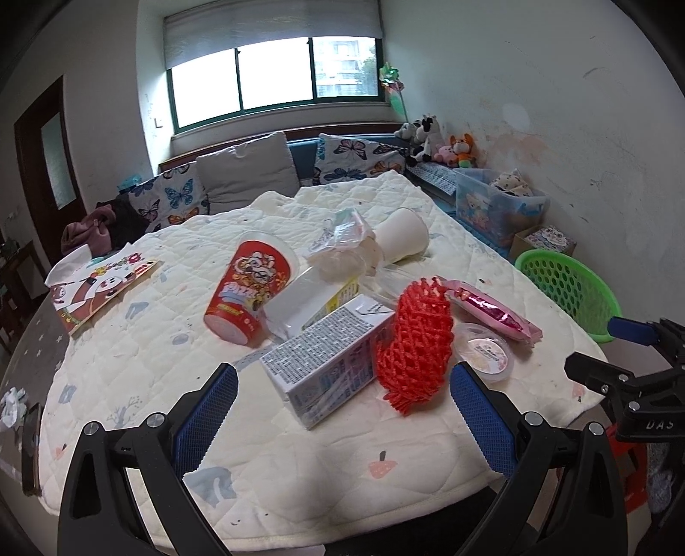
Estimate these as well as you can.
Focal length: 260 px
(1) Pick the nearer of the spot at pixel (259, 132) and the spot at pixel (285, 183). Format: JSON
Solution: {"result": "spot at pixel (285, 183)"}
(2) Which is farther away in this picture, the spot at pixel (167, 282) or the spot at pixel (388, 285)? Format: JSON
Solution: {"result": "spot at pixel (167, 282)"}
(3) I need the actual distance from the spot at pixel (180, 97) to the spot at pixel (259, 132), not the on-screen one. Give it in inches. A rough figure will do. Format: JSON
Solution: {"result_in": 38}
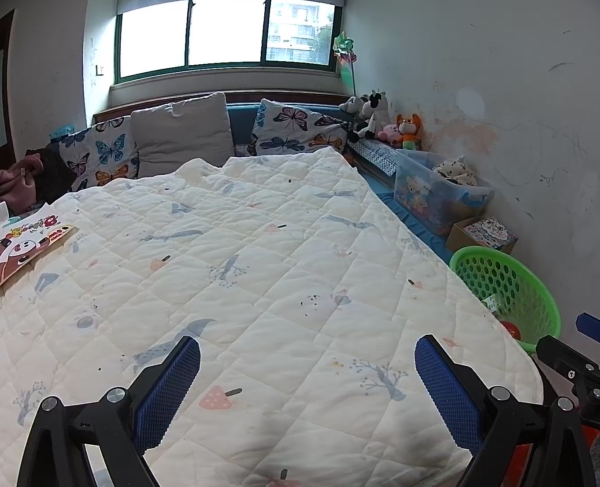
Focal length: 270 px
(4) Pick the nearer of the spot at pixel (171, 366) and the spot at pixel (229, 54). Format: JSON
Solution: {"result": "spot at pixel (171, 366)"}
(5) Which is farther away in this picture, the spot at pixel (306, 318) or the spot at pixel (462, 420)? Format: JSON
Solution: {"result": "spot at pixel (306, 318)"}
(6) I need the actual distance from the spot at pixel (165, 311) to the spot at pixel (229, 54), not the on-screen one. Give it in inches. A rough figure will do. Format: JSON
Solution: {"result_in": 99}
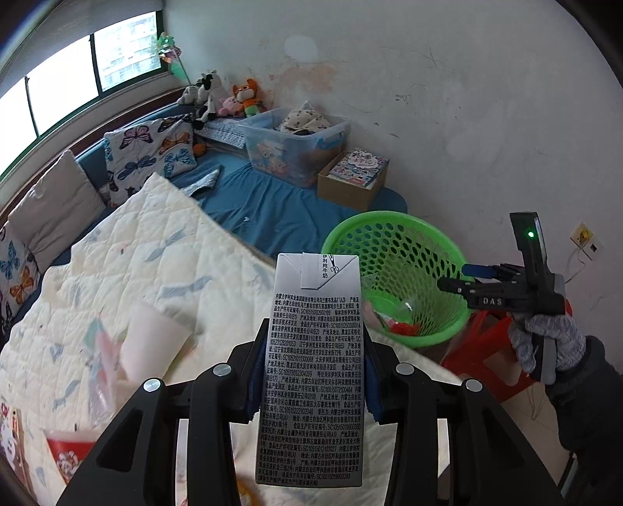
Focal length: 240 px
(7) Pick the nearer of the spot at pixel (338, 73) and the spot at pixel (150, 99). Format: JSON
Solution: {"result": "spot at pixel (338, 73)"}
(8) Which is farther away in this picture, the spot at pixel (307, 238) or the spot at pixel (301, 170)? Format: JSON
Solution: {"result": "spot at pixel (301, 170)"}
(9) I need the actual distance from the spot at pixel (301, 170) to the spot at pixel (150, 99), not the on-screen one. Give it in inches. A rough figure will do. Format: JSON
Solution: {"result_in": 63}
